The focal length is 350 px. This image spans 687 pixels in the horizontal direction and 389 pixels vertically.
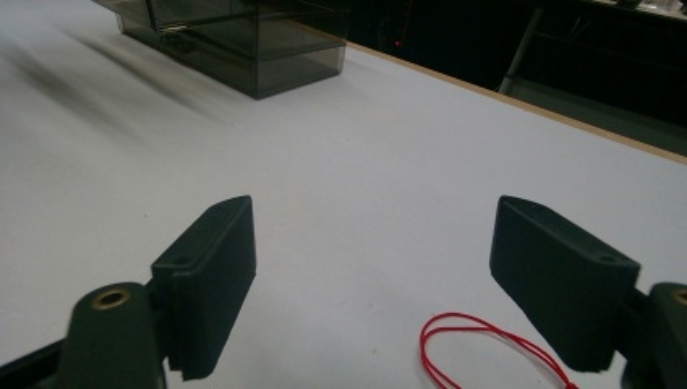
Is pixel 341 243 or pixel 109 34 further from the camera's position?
pixel 109 34

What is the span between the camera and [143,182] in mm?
209

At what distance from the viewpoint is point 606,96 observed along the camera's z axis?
147.4cm

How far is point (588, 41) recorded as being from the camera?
143.8 centimetres

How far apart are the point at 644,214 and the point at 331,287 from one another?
0.835 feet

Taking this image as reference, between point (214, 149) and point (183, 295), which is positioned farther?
point (214, 149)

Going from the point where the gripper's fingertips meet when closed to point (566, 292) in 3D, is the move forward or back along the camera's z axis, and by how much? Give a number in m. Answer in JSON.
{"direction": "back", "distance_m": 0.039}

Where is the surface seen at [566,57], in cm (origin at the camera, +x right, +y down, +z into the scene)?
(95.6, -58.5, 149.5)

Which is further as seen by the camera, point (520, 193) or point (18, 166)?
point (520, 193)

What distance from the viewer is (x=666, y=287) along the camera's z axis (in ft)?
0.203

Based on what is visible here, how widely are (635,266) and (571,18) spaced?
1.776 meters

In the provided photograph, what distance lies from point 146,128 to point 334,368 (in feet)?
0.718

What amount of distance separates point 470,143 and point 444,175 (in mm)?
73

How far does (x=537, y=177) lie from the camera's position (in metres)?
0.285

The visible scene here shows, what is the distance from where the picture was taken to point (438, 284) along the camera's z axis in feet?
0.586

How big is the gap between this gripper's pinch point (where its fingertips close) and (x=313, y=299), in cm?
6.8

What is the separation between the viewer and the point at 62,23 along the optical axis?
1.360ft

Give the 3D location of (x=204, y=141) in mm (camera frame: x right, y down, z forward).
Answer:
(-100, -38, 254)

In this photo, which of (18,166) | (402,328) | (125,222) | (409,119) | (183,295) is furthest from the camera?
(409,119)

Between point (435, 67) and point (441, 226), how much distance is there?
1901 mm

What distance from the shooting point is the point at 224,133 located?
0.268 meters

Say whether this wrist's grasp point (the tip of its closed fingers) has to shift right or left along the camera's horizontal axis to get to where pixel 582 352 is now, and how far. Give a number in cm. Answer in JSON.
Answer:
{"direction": "right", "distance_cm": 4.0}

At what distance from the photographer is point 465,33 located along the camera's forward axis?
173.9cm

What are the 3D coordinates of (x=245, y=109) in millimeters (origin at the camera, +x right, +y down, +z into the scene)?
(-84, -73, 304)

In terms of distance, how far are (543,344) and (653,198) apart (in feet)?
0.718

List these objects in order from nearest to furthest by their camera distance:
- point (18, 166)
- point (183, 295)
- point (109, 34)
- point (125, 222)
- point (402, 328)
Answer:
1. point (183, 295)
2. point (402, 328)
3. point (125, 222)
4. point (18, 166)
5. point (109, 34)

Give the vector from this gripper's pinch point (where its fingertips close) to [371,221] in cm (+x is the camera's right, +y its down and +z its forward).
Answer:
(0.8, 1.0, 9.9)
